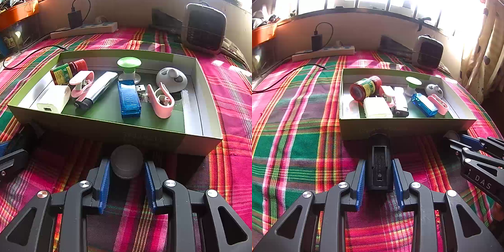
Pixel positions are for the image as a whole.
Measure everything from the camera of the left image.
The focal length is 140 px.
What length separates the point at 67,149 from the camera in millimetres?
137

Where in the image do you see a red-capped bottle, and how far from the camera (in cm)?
[68,70], 18.2 cm

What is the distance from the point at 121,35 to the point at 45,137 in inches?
14.70

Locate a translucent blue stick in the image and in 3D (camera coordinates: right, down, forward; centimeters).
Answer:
(129,99), at (0.3, -3.0, 15.4)

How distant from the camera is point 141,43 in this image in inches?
11.67

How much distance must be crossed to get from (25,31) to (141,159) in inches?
27.54

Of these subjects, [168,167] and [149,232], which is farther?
[168,167]

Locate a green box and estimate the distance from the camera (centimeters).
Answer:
(103, 121), 11.2 centimeters

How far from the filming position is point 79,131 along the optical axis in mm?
133

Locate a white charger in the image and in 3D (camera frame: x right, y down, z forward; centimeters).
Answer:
(54, 100), at (-8.6, -3.0, 15.1)

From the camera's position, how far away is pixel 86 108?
0.16 m

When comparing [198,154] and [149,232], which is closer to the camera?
[149,232]

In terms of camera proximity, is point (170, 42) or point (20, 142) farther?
point (170, 42)

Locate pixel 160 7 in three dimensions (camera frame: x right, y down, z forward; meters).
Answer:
(0.127, -0.426, 0.362)

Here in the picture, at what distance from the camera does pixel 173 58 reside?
191 millimetres

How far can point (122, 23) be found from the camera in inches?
17.30

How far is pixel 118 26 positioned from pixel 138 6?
0.384ft

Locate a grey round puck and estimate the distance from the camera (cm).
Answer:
(127,161), 10.9 cm

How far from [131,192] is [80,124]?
0.246 feet

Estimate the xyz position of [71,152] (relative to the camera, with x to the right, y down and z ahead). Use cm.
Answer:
(-5.6, 2.7, 13.5)

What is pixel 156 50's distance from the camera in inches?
11.11

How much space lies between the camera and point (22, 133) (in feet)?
0.42
